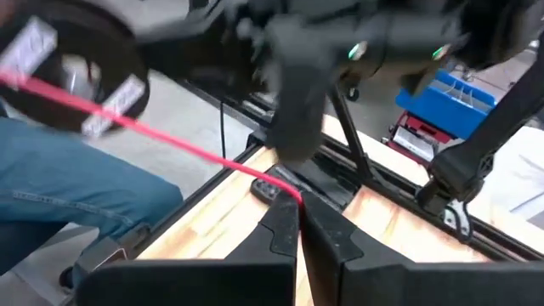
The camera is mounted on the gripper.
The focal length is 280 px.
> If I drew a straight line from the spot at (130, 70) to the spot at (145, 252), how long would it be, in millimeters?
321 millimeters
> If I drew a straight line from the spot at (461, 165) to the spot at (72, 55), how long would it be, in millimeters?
543 millimeters
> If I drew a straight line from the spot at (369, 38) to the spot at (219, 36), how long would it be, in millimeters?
84 millimeters
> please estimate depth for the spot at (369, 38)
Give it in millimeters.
156 millimeters
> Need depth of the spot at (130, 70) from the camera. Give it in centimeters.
13.9 centimeters
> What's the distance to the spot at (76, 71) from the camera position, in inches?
5.1 inches
